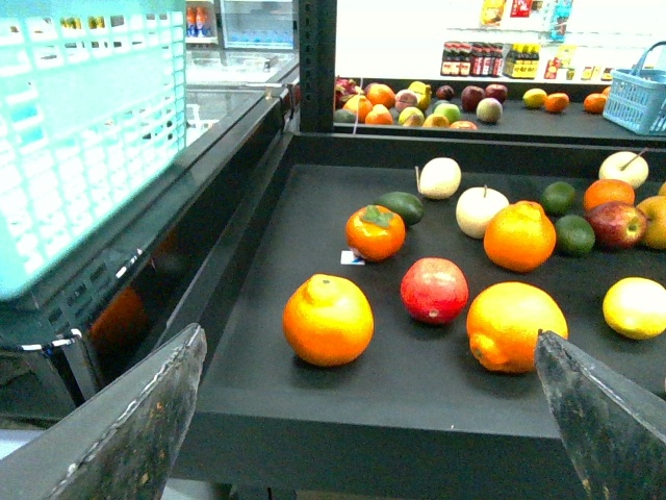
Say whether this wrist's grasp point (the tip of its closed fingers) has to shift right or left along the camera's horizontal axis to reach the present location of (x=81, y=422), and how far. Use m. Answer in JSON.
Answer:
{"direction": "left", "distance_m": 0.050}

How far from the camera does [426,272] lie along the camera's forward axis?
1.628ft

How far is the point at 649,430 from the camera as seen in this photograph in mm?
69

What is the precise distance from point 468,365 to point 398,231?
240mm

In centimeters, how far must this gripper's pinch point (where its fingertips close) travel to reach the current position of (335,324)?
31.7

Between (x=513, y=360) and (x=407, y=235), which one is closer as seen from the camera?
(x=513, y=360)

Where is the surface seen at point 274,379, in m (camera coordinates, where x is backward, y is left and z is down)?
(-0.429, 0.060, 0.130)

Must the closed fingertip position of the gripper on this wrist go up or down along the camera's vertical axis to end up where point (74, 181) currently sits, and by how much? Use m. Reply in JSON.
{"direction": "up", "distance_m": 0.077}

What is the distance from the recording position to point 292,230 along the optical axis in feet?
2.362

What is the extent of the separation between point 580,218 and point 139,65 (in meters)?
0.660

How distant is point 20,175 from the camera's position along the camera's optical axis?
0.855ft

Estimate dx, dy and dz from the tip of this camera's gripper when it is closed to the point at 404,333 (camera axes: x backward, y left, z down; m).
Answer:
(-0.394, -0.077, 0.074)

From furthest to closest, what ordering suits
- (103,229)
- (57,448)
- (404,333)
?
(404,333)
(103,229)
(57,448)

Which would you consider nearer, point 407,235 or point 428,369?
point 428,369

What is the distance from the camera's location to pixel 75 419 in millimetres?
68

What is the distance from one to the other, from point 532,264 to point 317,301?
356mm

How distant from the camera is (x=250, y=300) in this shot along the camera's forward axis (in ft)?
1.774

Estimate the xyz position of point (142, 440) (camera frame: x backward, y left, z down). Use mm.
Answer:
(-74, 34, 33)

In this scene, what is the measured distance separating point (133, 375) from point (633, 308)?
554mm

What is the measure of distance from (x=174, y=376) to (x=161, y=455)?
0.015 meters

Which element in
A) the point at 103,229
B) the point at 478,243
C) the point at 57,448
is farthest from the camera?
the point at 478,243

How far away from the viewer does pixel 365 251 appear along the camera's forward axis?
24.44 inches

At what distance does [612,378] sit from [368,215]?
1.800 feet

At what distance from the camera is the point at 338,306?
42.1cm

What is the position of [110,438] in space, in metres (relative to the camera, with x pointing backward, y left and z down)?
(-0.065, 0.035, 0.029)

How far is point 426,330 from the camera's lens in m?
0.502

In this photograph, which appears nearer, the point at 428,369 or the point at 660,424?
the point at 660,424
